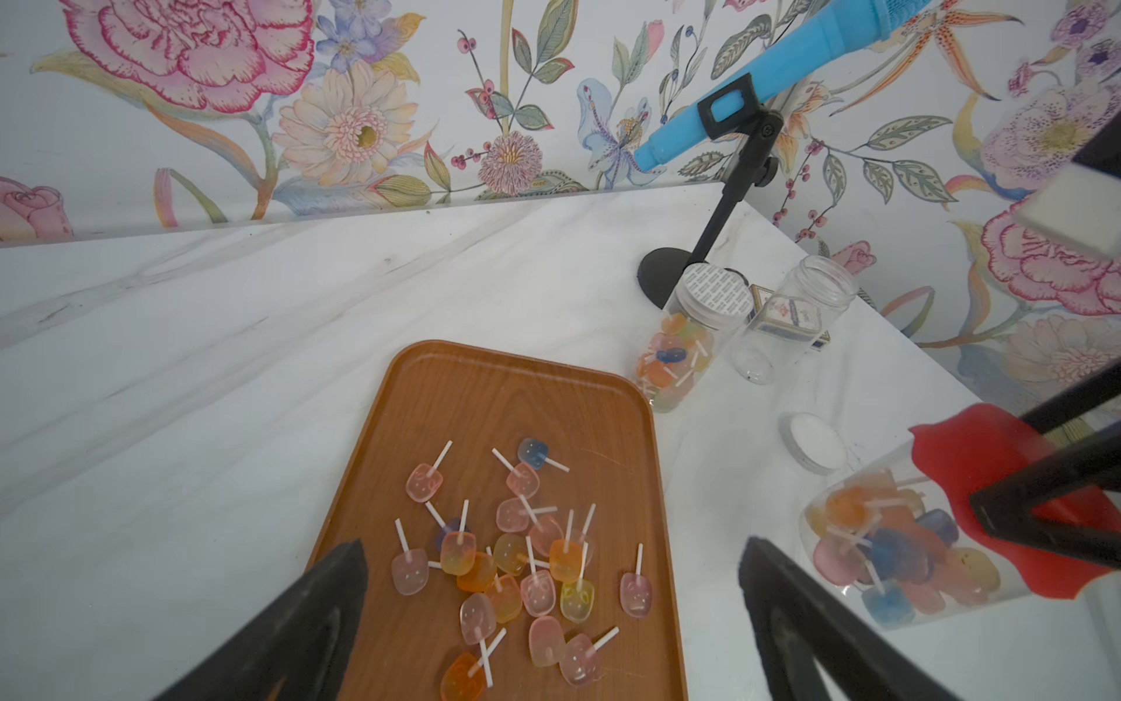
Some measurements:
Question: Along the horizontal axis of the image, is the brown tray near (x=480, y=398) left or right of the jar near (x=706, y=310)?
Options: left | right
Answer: left

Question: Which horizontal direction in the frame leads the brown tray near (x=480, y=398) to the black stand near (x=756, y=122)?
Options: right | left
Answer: right

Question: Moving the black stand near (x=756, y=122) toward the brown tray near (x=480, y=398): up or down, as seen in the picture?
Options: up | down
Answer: down

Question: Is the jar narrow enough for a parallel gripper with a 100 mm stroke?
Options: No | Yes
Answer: Yes

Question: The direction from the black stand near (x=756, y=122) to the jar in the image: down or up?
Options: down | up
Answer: down

